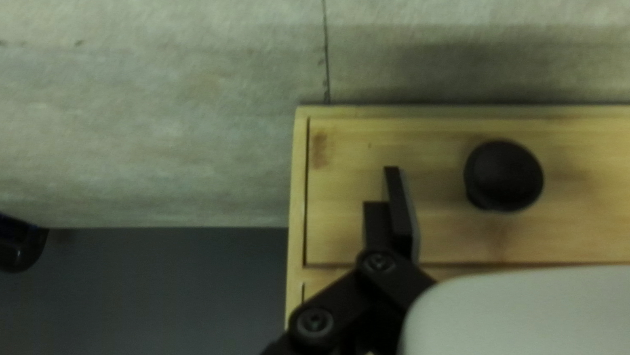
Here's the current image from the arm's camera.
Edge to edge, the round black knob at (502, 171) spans 30mm.
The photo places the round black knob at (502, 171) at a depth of 169mm.
